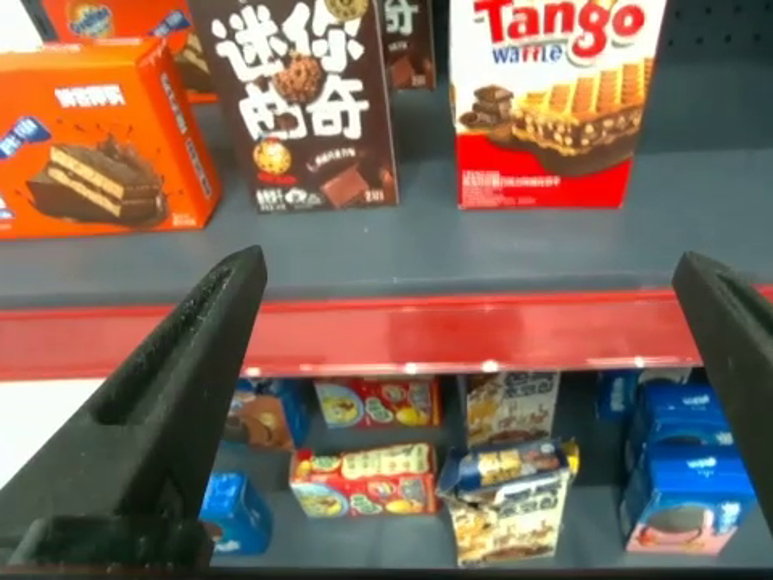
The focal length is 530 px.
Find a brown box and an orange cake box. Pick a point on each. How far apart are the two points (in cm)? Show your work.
Brown box: pixel (293, 49), depth ≈ 25.4 cm
Orange cake box: pixel (62, 150), depth ≈ 26.8 cm
Difference in the image plane ≈ 13.2 cm
Depth difference = 26.8 - 25.4 = 1.4 cm
Distance = sqrt(difference in the image plane^2 + depth difference^2) = sqrt(13.2^2 + 1.4^2) = 13.3 cm
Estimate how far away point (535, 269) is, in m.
0.261
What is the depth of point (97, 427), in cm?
7.6
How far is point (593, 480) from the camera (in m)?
0.588
